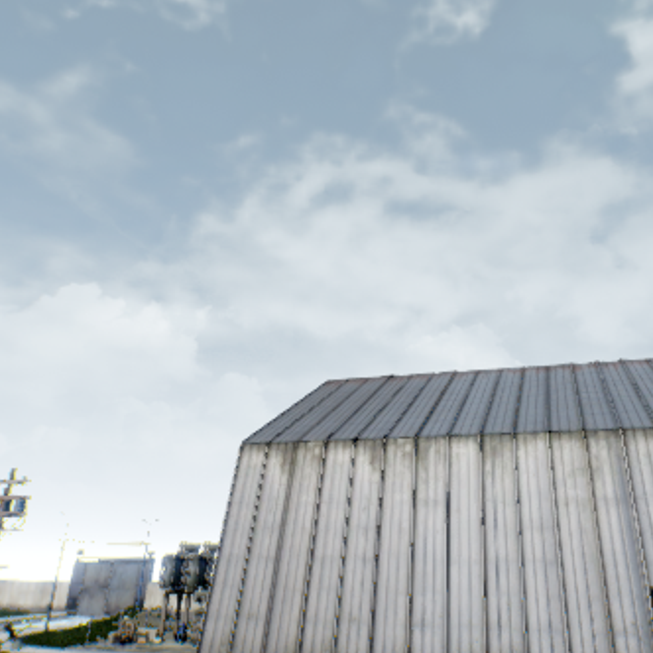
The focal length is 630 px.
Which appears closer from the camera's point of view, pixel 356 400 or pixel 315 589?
pixel 315 589

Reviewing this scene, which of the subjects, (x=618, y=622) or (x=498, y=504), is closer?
(x=618, y=622)

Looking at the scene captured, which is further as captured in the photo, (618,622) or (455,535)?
(455,535)

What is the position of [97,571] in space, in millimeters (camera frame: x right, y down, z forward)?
(-27667, 29659, 84465)

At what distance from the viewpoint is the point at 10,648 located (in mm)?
53300

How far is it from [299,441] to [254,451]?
232 cm

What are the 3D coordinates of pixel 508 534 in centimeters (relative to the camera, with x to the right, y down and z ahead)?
(728, 810, 2544)

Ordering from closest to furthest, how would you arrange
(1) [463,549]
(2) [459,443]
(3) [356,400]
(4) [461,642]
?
(4) [461,642] < (1) [463,549] < (2) [459,443] < (3) [356,400]

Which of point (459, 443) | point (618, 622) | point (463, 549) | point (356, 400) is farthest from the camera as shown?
point (356, 400)

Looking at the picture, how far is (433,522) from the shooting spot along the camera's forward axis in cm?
2675

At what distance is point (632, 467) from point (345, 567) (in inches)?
483

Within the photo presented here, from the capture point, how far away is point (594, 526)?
24324mm

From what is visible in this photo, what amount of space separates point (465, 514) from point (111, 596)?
68.8 metres

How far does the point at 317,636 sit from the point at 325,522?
13.9 ft

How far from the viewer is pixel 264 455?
31.2 meters

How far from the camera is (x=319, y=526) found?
28427mm

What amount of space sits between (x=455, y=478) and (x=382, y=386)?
1289cm

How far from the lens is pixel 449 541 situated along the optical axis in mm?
26128

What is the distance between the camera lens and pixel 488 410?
3133 cm

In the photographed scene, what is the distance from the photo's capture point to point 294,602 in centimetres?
2717

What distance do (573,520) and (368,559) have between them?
833 cm

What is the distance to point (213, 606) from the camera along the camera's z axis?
2832cm

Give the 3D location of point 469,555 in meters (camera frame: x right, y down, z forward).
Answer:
(5.72, 8.91, 25.60)
